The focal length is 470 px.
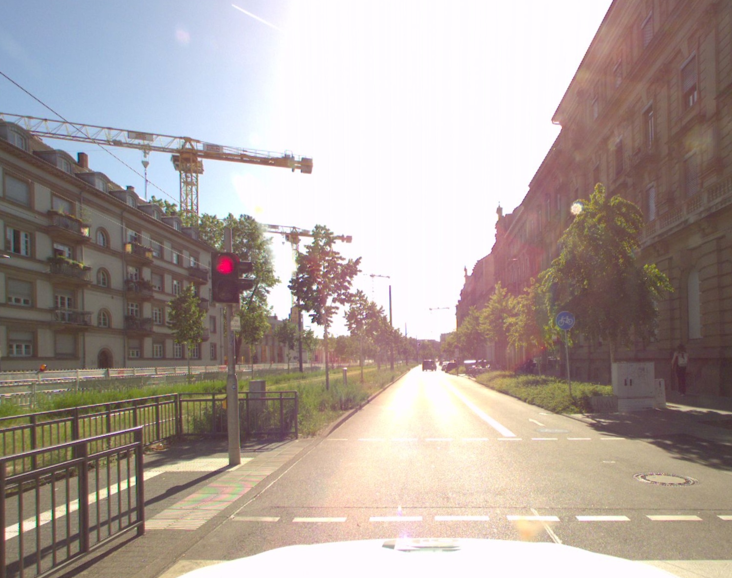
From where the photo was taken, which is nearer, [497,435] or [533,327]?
[497,435]

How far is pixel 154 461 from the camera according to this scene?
7.54 m

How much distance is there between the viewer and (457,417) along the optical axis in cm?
1252

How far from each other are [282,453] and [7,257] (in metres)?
31.5

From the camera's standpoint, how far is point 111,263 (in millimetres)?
41202

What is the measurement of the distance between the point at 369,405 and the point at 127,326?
32.6 metres

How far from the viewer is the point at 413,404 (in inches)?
668

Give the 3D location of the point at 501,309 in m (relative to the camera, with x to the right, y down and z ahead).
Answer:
(10.39, 1.62, 35.08)

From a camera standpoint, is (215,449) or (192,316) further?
(192,316)

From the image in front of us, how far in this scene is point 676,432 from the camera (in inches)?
341

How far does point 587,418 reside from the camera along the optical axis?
38.4 ft

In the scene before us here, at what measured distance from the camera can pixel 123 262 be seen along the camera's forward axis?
42844mm

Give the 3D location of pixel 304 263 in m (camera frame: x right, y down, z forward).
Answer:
(-2.00, -0.78, 16.84)

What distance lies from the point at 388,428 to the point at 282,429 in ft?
7.92

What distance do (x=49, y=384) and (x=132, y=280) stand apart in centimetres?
2692

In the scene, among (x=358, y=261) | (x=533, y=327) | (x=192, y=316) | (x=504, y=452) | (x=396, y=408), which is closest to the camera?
(x=504, y=452)

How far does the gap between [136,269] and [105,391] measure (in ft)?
83.5

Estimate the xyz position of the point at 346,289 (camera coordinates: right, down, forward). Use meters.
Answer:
(-0.61, 0.08, 17.19)

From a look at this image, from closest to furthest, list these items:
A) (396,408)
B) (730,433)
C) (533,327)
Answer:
1. (730,433)
2. (396,408)
3. (533,327)

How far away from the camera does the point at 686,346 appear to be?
1599cm

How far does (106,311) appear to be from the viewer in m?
40.0

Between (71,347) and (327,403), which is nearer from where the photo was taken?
(327,403)

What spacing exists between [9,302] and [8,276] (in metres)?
3.80
